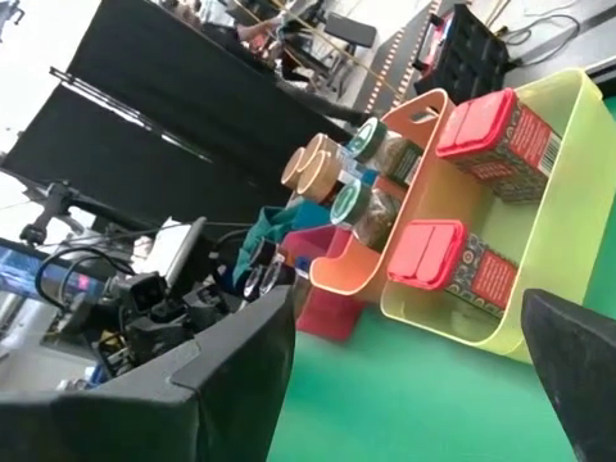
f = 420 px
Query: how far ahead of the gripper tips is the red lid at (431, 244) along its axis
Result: Roughly 15.9 cm.
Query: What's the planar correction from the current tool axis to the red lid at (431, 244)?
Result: Right: 2.8 cm and down: 4.7 cm.
